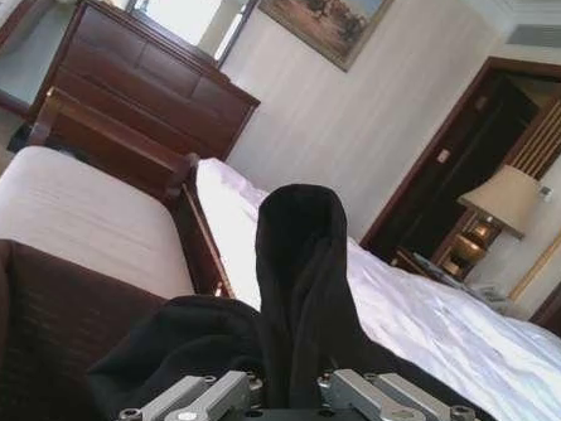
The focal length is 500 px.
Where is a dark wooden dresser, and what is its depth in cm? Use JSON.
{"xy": [126, 78], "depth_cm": 283.2}
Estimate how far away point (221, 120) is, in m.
3.08
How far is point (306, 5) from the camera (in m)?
3.38
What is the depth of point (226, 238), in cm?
112.8
